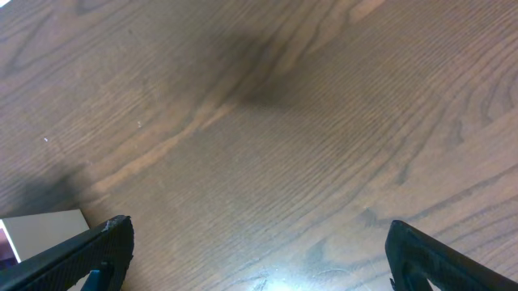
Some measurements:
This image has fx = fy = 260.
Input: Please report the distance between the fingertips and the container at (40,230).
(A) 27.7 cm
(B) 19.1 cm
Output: (A)
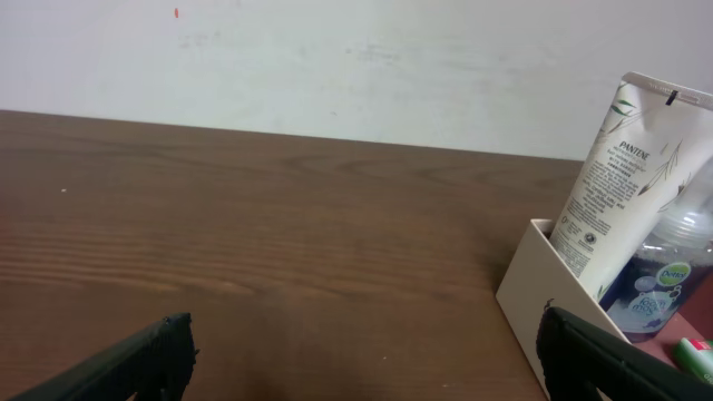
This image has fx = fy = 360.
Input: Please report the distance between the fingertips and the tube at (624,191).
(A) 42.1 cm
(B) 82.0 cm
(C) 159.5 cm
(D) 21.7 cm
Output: (D)
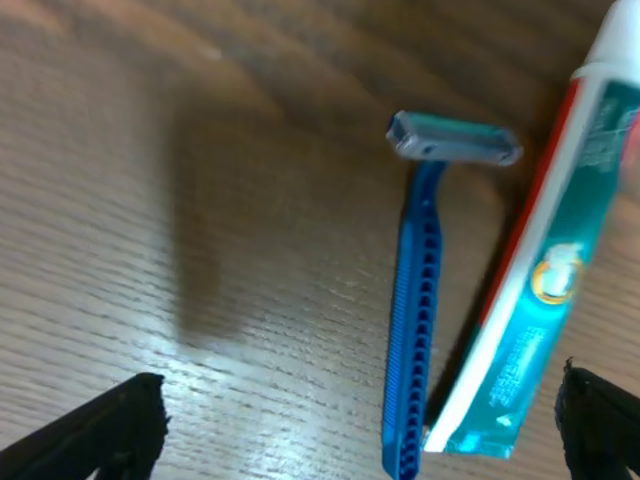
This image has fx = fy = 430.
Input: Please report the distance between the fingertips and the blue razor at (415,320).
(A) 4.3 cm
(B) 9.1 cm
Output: (A)
